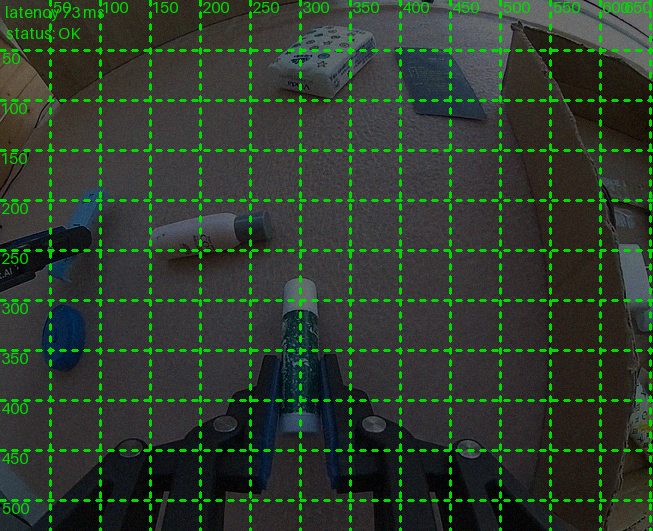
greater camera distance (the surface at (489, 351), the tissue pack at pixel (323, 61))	The tissue pack at pixel (323, 61)
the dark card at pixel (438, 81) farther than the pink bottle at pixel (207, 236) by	40 mm
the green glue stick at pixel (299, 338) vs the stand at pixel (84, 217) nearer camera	The green glue stick
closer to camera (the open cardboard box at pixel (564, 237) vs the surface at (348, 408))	The surface at (348, 408)
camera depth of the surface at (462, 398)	121 mm
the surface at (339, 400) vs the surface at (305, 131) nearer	The surface at (339, 400)
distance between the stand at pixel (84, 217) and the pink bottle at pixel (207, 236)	122 mm
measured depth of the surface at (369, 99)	198 mm
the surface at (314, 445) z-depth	124 mm
